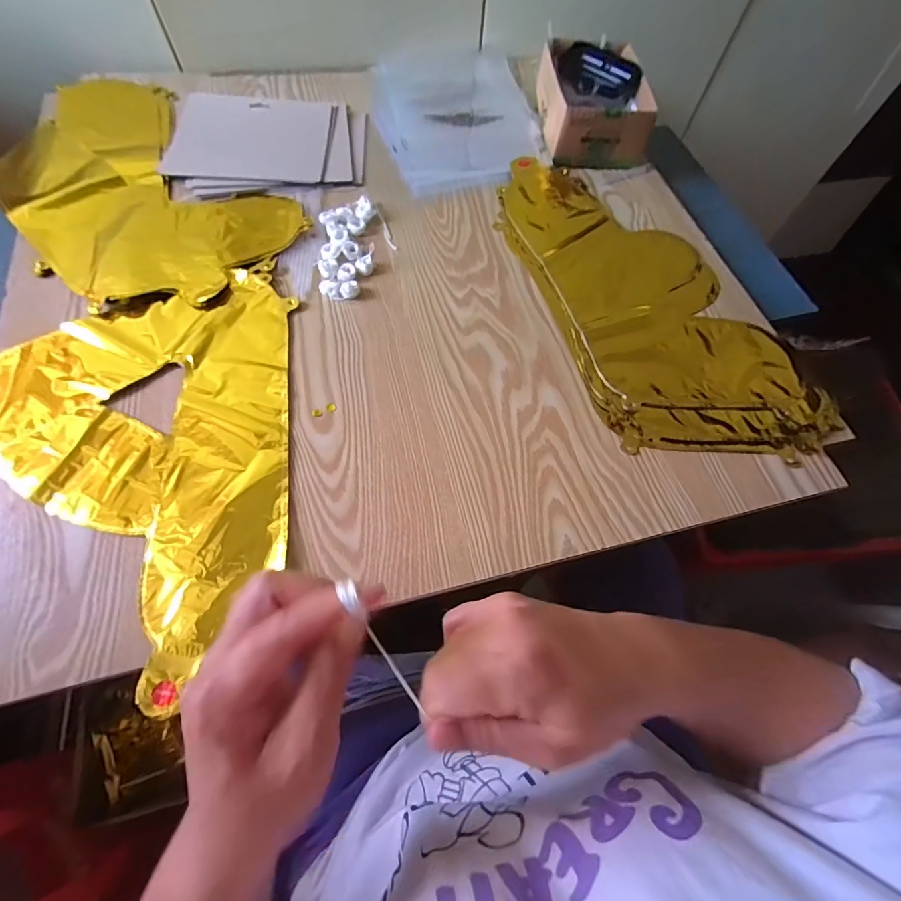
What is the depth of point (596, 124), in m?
0.558
